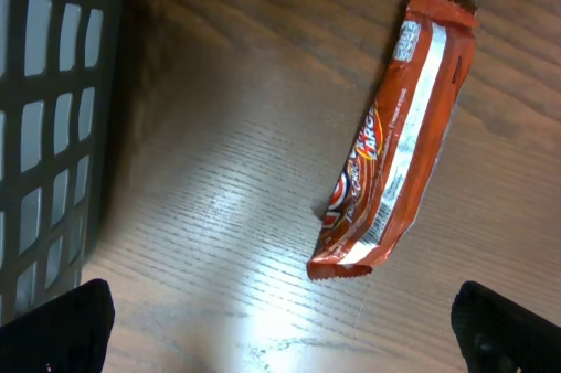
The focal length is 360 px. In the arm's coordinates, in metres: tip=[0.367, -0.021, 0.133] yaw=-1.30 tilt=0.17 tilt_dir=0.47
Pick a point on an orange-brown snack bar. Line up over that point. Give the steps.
Orange-brown snack bar: at (393, 141)
Spot straight below the gripper: (286, 163)
Offset right in the image ≈ 0.058 m
Offset up in the image ≈ 0.021 m
Image right, in the arm's axes = (cos(yaw), sin(yaw)) = (cos(-1.30), sin(-1.30)) = (0.267, -0.964)
Image up, in the arm's axes = (-sin(yaw), cos(yaw)) = (0.964, 0.267)
Move = offset right * image right + offset up * image up = 0.058 * (0.267, -0.964) + 0.021 * (0.964, 0.267) = (0.036, -0.050) m
Goal = tip + move = (0.367, -0.021) + (0.036, -0.050) = (0.403, -0.071) m
Distance to move = sqrt(0.036^2 + (-0.050)^2) = 0.062 m
Lined up to begin with (within 0.02 m)? 0.062 >= 0.02, so no
